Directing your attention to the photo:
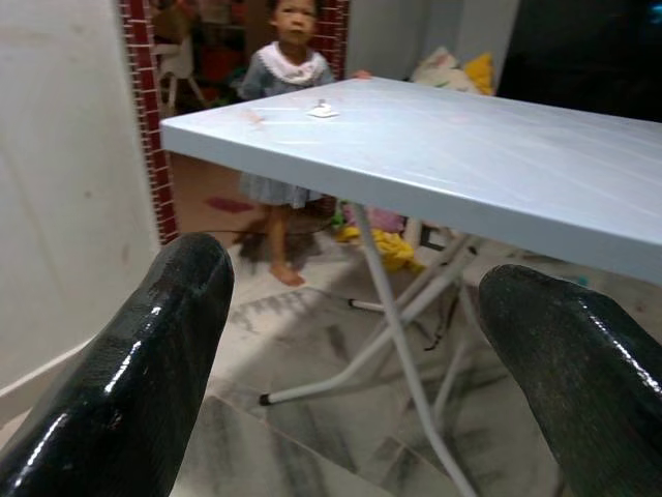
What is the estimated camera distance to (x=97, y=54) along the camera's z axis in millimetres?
899

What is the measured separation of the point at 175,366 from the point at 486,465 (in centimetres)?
104.4

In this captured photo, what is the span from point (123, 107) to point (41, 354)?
61.4 centimetres

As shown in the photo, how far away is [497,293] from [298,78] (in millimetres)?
1293

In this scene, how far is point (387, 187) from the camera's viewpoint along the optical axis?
1.613ft

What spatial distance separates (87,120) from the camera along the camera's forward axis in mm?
921

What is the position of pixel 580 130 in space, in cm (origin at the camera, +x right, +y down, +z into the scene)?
(48.1, -22.4, 81.1)

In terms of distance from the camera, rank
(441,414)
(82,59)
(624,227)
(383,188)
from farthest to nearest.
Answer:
(441,414) → (82,59) → (383,188) → (624,227)

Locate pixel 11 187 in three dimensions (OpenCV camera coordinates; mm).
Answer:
(-647, -117, 841)

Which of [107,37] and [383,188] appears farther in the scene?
[107,37]

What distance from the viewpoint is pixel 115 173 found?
100.7 centimetres

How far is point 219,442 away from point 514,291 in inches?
39.35

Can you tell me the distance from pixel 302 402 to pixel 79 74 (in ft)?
2.946

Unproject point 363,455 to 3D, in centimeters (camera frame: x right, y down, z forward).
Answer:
(6.7, 46.6, 93.4)

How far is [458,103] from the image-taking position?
94.2cm

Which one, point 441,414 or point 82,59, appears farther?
point 441,414

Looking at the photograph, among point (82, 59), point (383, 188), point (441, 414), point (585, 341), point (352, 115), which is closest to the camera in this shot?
point (585, 341)

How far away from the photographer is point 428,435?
0.845m

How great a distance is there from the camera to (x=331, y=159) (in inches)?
21.00

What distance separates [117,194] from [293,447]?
0.734 meters

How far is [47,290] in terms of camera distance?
0.954m

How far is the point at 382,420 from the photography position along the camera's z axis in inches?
39.90

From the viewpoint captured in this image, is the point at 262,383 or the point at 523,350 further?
the point at 262,383
